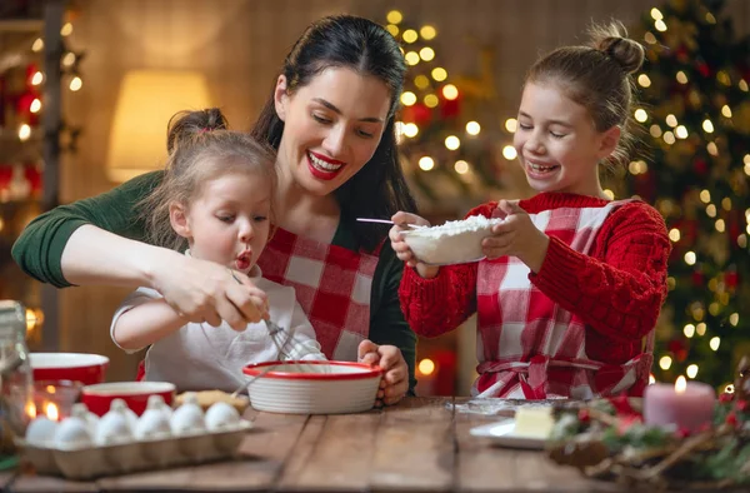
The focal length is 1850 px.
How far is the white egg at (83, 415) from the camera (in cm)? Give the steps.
Edges: (71, 407), (96, 430)
Real size ≈ 4.0 cm
Apparent size = √((96 − 71)² + (430 − 407)²) = 34 px
Depth = focal length × real size ÷ apparent size = 1850 × 4.0 ÷ 34 = 217.6 cm
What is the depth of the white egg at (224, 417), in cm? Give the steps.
Edges: (204, 417), (240, 417)
Real size ≈ 4.4 cm
Apparent size = 240 − 204 = 36 px
Depth = focal length × real size ÷ apparent size = 1850 × 4.4 ÷ 36 = 226.1 cm
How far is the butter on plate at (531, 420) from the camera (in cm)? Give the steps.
Edges: (514, 422), (554, 422)
Real size ≈ 5.0 cm
Apparent size = 554 − 514 = 40 px
Depth = focal length × real size ÷ apparent size = 1850 × 5.0 ÷ 40 = 231.2 cm
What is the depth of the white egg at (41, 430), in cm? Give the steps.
Edges: (26, 430), (55, 430)
Real size ≈ 3.5 cm
Apparent size = 55 − 26 = 29 px
Depth = focal length × real size ÷ apparent size = 1850 × 3.5 ÷ 29 = 223.3 cm
